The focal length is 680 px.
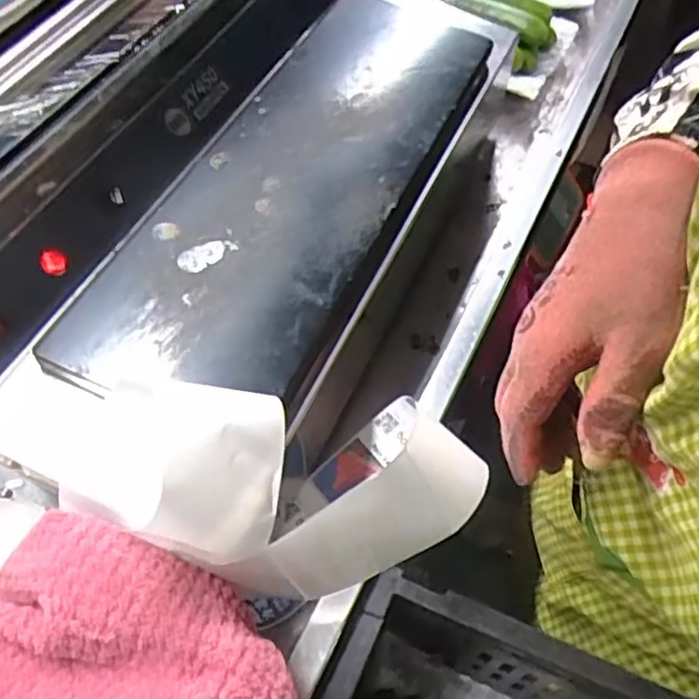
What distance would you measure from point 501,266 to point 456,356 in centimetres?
9.6

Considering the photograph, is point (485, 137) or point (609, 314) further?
point (485, 137)

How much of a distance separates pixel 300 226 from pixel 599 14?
545mm

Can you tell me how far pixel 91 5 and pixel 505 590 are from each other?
24.98 inches

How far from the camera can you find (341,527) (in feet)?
1.067

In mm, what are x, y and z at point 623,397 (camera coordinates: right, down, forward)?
(127, 22, 307)

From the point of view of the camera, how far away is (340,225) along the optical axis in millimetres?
414

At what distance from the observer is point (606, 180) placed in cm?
33.8

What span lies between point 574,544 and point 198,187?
1.220ft

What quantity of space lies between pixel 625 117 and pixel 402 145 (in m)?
0.147

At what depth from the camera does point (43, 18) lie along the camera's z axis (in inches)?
17.45

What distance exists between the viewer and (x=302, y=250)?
1.315 ft

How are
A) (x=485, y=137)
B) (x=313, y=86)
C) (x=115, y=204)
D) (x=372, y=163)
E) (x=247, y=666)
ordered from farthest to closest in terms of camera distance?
(x=485, y=137) → (x=313, y=86) → (x=372, y=163) → (x=115, y=204) → (x=247, y=666)

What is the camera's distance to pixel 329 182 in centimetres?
43.2

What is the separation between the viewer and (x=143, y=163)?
1.399 ft

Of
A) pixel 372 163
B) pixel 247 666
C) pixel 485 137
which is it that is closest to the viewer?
pixel 247 666

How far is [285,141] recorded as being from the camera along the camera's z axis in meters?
0.447

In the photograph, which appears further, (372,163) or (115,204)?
(372,163)

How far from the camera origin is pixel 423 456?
1.121ft

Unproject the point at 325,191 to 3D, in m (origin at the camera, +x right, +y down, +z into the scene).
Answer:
(-0.014, -0.098, 0.428)

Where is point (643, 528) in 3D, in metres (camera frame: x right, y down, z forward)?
(0.169, 0.103, 0.379)

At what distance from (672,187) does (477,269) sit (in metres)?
0.235

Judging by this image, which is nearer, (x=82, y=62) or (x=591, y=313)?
(x=591, y=313)
